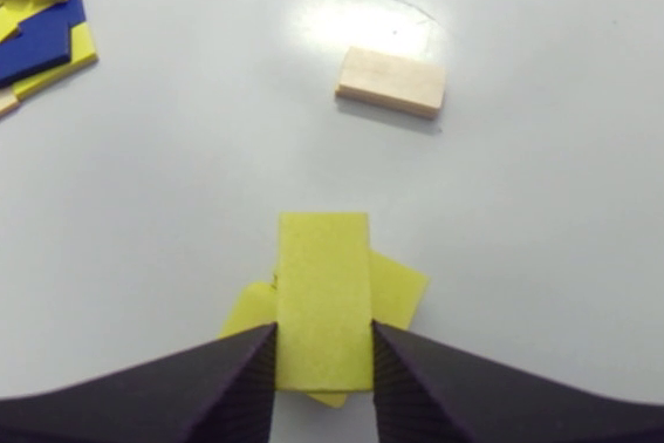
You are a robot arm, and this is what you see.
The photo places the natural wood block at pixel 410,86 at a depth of 197 millimetres.
